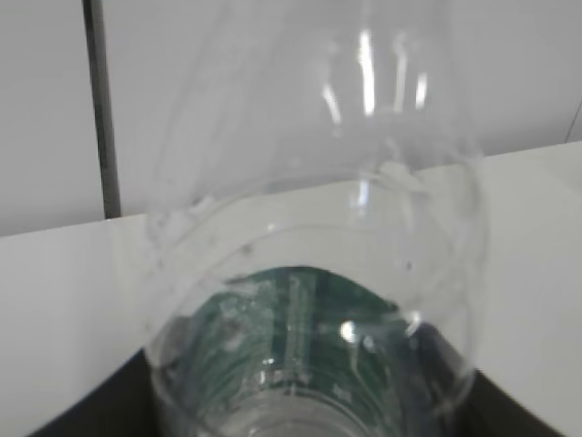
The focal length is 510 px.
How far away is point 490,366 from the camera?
21.9cm

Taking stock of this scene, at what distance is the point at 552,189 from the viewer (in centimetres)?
36.9

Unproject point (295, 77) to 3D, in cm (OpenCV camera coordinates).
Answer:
(0.2, -8.4, 30.2)

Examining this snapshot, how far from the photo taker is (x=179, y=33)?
0.829 ft

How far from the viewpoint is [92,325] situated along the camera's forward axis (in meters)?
0.215

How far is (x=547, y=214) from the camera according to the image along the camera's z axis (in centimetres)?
33.6

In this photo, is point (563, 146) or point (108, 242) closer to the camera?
point (108, 242)

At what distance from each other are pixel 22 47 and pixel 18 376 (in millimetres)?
140

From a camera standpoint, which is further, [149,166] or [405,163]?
[405,163]

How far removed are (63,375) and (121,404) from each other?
5.05 inches

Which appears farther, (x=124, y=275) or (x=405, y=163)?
(x=405, y=163)

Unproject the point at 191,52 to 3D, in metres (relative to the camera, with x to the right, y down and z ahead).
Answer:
(-0.051, -0.086, 0.261)

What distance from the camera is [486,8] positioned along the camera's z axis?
34.0cm

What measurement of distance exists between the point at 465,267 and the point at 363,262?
0.185 ft

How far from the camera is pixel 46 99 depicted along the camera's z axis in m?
0.241

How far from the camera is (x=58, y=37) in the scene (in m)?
0.229

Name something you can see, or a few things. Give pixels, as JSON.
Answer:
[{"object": "clear bottle", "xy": [314, 320]}]

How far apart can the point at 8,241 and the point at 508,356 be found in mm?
243
